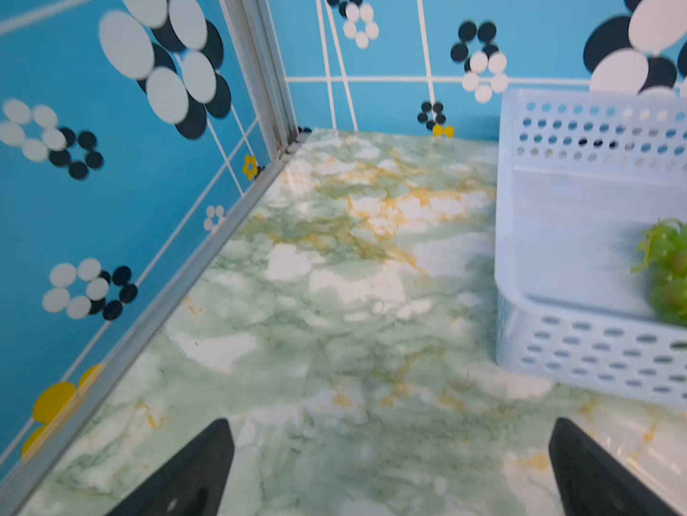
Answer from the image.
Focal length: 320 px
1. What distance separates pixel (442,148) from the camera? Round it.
About 40 cm.
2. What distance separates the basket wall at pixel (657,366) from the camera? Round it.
About 15 cm.
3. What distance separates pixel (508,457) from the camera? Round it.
About 18 cm.
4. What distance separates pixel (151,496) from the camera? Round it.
About 8 cm.
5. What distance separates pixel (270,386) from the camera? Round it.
About 24 cm.
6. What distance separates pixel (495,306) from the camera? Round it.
About 24 cm.
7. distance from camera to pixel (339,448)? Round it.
The camera is 20 cm from pixel (339,448).
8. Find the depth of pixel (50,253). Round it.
Looks like 27 cm.
